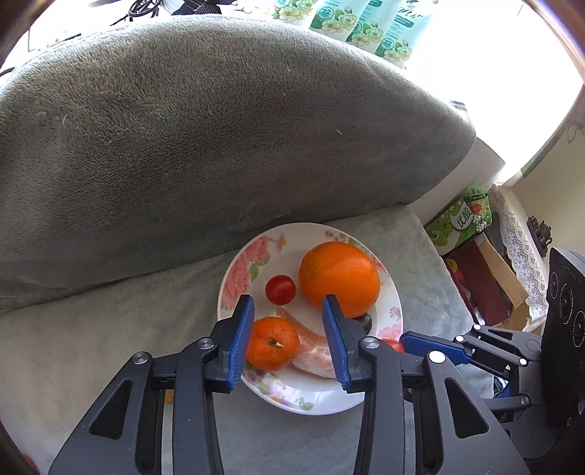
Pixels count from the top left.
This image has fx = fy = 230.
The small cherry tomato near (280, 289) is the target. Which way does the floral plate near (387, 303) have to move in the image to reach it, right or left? left
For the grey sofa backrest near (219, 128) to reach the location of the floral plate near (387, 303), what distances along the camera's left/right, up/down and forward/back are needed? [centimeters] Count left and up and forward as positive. (-13.7, -12.0, 11.8)
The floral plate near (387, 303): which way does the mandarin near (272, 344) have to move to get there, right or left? right
